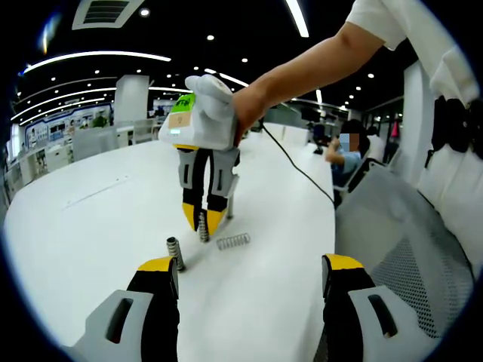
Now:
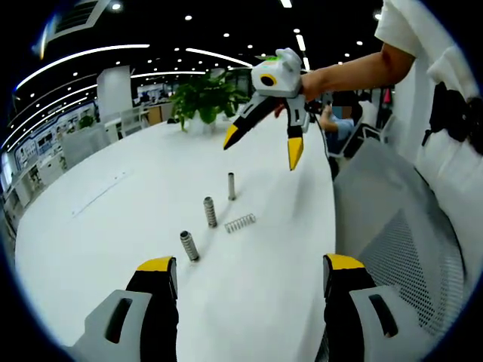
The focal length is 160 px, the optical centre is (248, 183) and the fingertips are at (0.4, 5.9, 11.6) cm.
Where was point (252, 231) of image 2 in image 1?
[246, 250]
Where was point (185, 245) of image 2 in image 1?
[171, 252]
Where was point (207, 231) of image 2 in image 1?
[198, 244]
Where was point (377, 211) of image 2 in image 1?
[379, 239]
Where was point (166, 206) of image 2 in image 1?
[160, 214]
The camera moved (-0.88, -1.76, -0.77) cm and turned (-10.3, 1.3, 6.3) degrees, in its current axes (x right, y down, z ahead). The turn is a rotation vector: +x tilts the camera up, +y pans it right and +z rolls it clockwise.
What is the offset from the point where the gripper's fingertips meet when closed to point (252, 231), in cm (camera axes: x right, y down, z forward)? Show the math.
In image 1: (246, 250)
Lens distortion: too large to triangulate
Depth ≈ 26.1 cm
Right of the camera ≈ 0.8 cm
Down from the camera ≈ 8.1 cm
From the fingertips = (right, down, depth) - fingertips = (0.8, 8.1, 26.1) - (0.4, 5.9, 11.6) = (0.4, 2.2, 14.5) cm
Between the fingers? no
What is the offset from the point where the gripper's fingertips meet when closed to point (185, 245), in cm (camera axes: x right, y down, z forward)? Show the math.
In image 1: (171, 252)
Lens distortion: too large to triangulate
Depth ≈ 18.4 cm
Right of the camera ≈ -8.1 cm
Down from the camera ≈ 7.9 cm
From the fingertips = (right, down, depth) - fingertips = (-8.1, 7.9, 18.4) - (0.4, 5.9, 11.6) = (-8.5, 2.0, 6.8) cm
Between the fingers? no
